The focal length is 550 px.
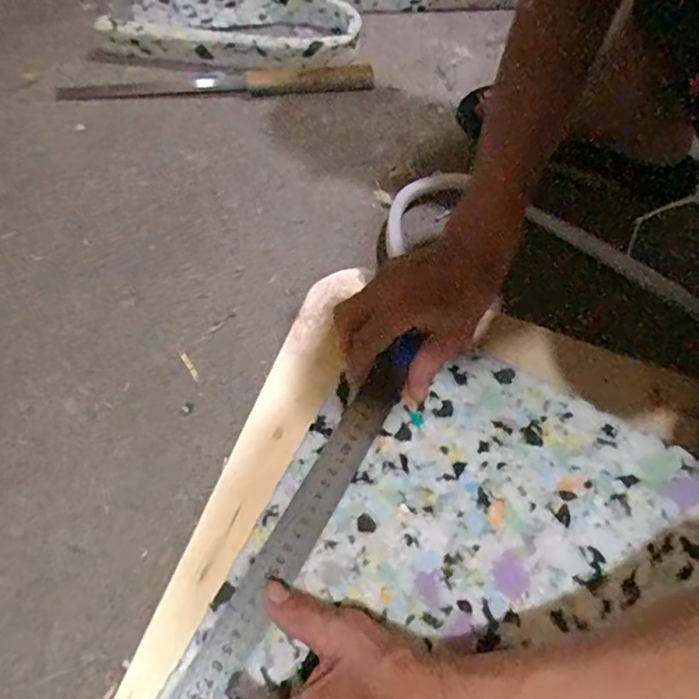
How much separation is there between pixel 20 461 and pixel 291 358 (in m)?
0.24

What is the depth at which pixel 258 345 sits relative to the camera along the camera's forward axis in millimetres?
512

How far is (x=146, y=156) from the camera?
0.61 m

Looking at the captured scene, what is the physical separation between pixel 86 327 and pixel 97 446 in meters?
0.12

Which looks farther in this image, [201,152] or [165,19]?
[165,19]

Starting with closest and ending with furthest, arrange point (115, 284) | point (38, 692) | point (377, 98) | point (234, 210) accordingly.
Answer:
1. point (38, 692)
2. point (115, 284)
3. point (234, 210)
4. point (377, 98)

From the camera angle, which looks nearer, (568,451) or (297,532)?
(297,532)

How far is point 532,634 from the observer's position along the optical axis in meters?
0.37

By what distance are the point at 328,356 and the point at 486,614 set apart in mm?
228

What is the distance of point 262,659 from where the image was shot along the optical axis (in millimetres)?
351

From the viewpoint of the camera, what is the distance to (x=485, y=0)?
31.56 inches

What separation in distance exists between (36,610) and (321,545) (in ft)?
0.70

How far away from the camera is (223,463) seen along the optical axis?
1.496 ft

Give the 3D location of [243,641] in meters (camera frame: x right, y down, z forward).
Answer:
(-0.067, 0.182, 0.353)

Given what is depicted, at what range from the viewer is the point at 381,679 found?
317 mm

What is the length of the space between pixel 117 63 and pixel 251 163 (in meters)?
0.24

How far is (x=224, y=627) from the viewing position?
0.35 m

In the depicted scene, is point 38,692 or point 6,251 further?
point 6,251

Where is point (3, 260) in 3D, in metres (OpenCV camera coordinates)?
(-0.342, -0.088, 0.522)

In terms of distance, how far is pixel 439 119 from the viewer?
691mm

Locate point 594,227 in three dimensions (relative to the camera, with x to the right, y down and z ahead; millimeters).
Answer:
(243, -122, 556)

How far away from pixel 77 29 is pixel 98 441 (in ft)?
2.11

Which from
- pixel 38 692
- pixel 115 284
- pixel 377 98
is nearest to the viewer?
pixel 38 692
